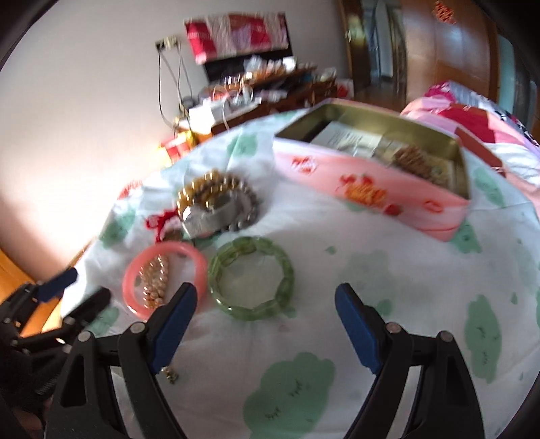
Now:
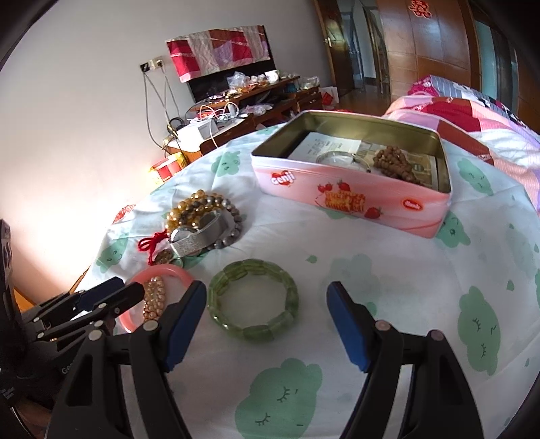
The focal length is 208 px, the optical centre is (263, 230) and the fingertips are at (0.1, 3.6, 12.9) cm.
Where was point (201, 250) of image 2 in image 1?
[214, 231]
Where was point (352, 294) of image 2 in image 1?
[362, 296]
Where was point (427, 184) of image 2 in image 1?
[446, 188]
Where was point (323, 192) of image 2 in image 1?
[345, 183]
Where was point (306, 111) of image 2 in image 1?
[329, 100]
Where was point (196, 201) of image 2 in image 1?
[211, 181]
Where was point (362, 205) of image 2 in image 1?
[383, 201]
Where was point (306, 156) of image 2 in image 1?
[326, 146]
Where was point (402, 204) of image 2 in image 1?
[422, 205]
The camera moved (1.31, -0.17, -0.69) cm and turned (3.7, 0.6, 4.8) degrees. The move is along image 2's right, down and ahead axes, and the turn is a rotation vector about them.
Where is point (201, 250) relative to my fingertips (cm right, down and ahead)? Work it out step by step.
Same point in image 1: (214, 231)
Lens distortion: too large to triangulate
Depth ≈ 18.7 cm
Right of the camera ≈ -5.8 cm
Down from the camera ≈ 1.9 cm
Offset = (right, down, depth) - fingertips = (-5.8, 1.9, 18.7) - (0.1, 3.6, 12.9) = (-5.9, -1.7, 5.8) cm
Would closing now pinch that exact spot? no
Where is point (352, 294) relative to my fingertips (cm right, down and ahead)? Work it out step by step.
Same point in image 1: (362, 296)
Lens distortion: too large to triangulate
Depth ≈ 13.0 cm
Right of the camera ≈ 6.2 cm
Down from the camera ≈ 4.5 cm
Offset = (right, down, depth) - fingertips = (6.2, 4.5, 13.0) - (0.1, 3.6, 12.9) = (6.1, 0.9, 0.1) cm
Would closing now pinch that exact spot? no
